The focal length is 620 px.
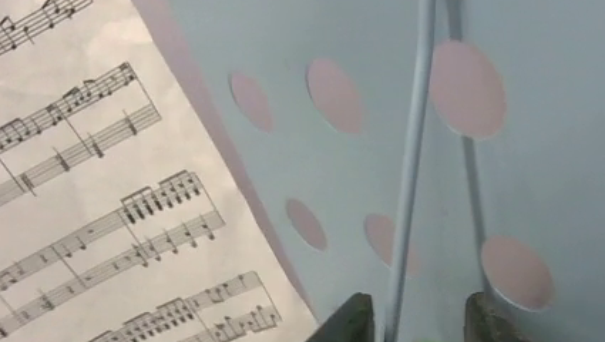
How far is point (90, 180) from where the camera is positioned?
0.948ft

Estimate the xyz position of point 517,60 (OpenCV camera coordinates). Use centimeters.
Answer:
(3.3, -1.7, 9.4)

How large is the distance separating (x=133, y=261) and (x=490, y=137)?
221 millimetres

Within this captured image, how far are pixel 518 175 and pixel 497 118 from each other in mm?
11

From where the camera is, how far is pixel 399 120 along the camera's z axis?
0.413 feet

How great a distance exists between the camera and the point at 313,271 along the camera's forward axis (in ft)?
0.656

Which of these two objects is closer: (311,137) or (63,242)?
(311,137)

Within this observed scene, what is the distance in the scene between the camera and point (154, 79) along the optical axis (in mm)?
277

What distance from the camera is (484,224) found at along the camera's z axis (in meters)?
0.120

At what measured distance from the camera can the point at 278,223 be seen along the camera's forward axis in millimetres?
206

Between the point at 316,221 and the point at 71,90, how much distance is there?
0.491 feet

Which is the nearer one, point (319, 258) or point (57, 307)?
point (319, 258)

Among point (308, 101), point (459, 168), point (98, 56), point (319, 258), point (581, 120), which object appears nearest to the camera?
point (581, 120)

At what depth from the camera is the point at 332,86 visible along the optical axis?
14.0 cm

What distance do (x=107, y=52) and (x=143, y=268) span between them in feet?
0.309

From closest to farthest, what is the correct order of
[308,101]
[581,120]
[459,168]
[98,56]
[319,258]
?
[581,120]
[459,168]
[308,101]
[319,258]
[98,56]

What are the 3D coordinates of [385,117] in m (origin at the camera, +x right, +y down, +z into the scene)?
(0.017, -0.011, 0.129)

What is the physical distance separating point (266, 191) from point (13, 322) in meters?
0.165

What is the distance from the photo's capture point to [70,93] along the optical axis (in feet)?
0.927

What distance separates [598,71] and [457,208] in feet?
0.159

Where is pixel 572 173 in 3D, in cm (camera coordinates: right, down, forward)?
(4.4, 0.0, 9.6)

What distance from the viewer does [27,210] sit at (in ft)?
0.960

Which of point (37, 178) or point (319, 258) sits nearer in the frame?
point (319, 258)
